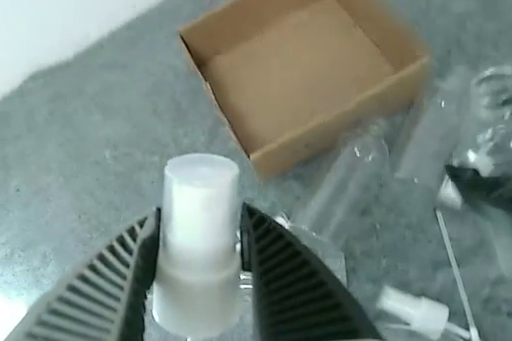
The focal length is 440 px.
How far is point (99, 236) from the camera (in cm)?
41.9
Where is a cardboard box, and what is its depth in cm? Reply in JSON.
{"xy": [303, 58], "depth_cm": 44.0}
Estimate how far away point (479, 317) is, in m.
0.306
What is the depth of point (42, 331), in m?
0.086
